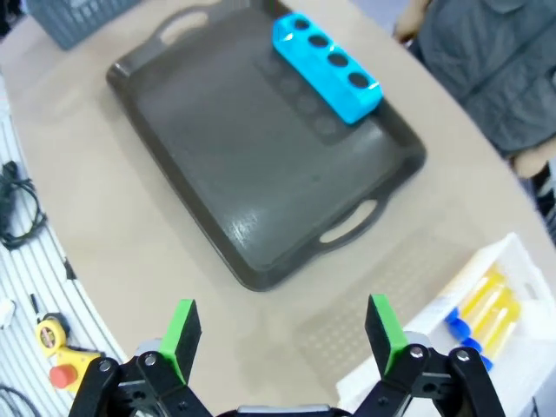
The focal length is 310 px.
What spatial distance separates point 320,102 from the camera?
1.330 ft

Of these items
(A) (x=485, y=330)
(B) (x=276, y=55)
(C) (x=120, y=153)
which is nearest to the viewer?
(A) (x=485, y=330)

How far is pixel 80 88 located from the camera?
0.41 metres

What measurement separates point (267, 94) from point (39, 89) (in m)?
0.41

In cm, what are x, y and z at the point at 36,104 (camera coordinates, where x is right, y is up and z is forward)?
(-41.5, 18.8, 40.2)

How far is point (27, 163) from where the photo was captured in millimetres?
382

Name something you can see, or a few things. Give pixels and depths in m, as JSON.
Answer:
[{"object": "rack", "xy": [327, 64], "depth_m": 0.352}]

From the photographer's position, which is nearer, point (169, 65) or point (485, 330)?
point (485, 330)

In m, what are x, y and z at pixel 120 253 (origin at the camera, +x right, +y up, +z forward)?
(-0.201, -0.049, 0.365)

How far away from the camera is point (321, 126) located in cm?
39.9

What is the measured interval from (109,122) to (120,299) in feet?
0.81

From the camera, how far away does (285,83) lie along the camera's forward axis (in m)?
0.41

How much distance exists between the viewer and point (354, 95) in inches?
13.68

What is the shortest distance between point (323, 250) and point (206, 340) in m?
0.17

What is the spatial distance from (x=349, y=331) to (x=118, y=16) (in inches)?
24.77

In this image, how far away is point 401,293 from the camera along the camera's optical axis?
364 millimetres

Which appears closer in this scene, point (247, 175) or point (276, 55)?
point (247, 175)

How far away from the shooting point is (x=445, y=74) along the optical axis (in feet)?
1.71
